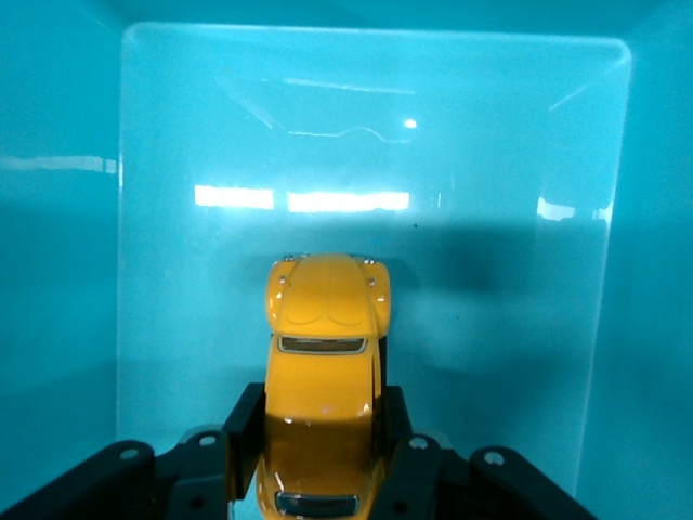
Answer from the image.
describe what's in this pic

A yellow toy car sits between black gripper jaws over a shiny blue bin.

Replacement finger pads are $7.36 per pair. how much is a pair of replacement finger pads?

$7.36

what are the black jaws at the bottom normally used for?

Gripping and holding objects

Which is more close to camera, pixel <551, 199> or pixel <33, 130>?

pixel <33, 130>

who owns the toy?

Can't tell from the photo

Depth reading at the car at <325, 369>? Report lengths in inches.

5.3

